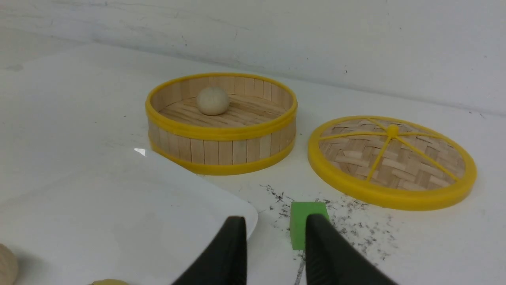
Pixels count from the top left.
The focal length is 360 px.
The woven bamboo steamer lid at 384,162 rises 1.7 inches from the work surface.
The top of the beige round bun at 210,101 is 2.4 inches above the work surface.
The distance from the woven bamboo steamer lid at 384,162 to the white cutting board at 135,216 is 11.8 inches.
